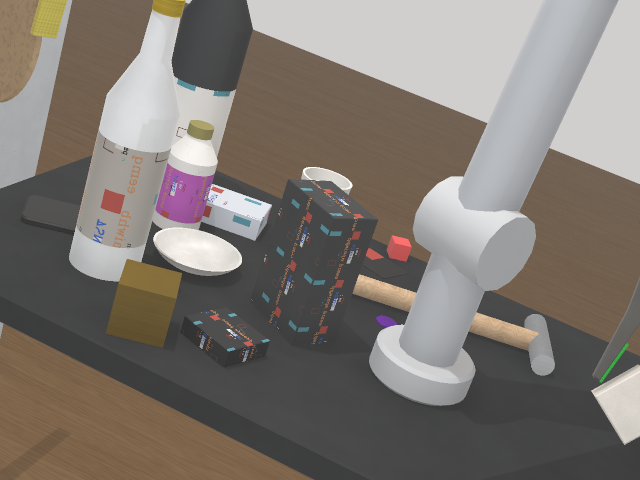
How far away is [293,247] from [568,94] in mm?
319

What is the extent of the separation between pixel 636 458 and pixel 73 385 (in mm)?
1541

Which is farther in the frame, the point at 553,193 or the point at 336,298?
the point at 553,193

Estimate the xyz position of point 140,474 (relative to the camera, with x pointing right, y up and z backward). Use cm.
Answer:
(-36.4, -47.6, -217.5)

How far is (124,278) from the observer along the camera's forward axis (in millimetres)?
1022

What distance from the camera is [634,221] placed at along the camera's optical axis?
4867 millimetres

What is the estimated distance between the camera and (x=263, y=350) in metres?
1.074

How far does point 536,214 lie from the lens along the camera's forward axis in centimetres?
452.4

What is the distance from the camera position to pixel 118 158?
1.074 meters

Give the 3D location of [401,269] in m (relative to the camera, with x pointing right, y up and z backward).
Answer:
(0.106, -0.038, -1.392)

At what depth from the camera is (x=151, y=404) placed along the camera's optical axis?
7.907ft

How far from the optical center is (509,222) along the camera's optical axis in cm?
102.0

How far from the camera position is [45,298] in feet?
3.468

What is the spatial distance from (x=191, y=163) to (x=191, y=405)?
0.355 meters

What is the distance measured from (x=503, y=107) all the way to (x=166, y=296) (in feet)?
1.202

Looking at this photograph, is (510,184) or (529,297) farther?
(529,297)

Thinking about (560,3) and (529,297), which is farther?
(529,297)
